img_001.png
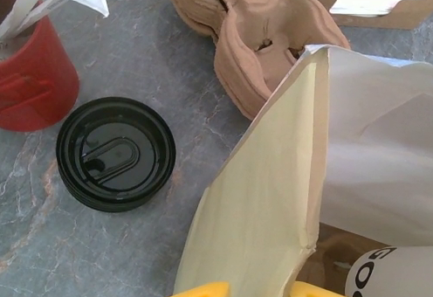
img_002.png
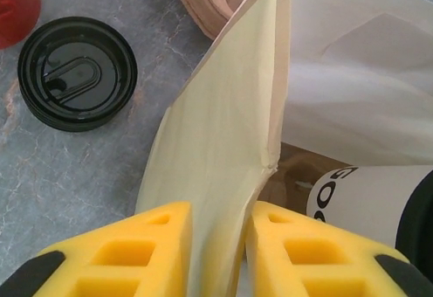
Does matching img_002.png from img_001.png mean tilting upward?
no
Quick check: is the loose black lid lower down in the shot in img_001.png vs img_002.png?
yes
